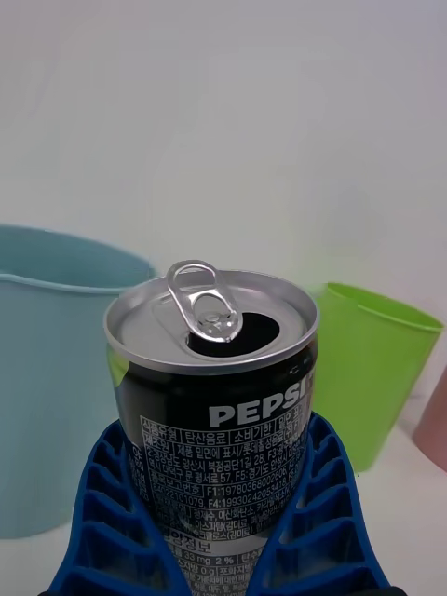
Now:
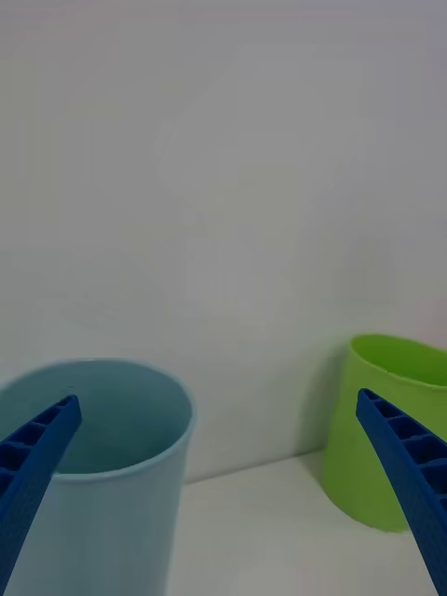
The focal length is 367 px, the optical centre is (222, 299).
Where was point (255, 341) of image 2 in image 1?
[235, 268]
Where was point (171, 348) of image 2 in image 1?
[151, 255]
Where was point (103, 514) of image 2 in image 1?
[52, 334]
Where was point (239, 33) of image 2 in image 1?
out of view
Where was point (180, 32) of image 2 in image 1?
out of view
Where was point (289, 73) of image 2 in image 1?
out of view
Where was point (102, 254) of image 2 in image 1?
[96, 138]
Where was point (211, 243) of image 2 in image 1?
[206, 154]
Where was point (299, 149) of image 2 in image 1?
[305, 78]
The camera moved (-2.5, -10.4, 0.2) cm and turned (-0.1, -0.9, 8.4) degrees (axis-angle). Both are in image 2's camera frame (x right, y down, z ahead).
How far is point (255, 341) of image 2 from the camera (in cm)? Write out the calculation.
In image 1: (235, 268)
Lens distortion: small
Corrected for the turn = (235, 268) rotated by (0.1, 0.9, -8.4) degrees = (236, 265)
Parallax in y = 265 - 341 = -76 px
Pixels from centre = 265 - 299 = -34 px
Depth = (focal length * move down - pixels from centre * move ahead) / parallax = (367 * (-10.4) - (-34) * 0.2) / (-76) = (-3816.8 - (-6.8)) / (-76) = -3810 / (-76) = 50.1 cm
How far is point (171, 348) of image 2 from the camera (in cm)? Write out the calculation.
In image 1: (151, 255)
Lens distortion: small
Corrected for the turn = (151, 255) rotated by (0.1, 0.9, -8.4) degrees = (151, 265)
Parallax in y = 265 - 348 = -83 px
Pixels from centre = 265 - 299 = -34 px
Depth = (focal length * move down - pixels from centre * move ahead) / parallax = (367 * (-10.4) - (-34) * 0.2) / (-83) = (-3816.8 - (-6.8)) / (-83) = -3810 / (-83) = 45.9 cm
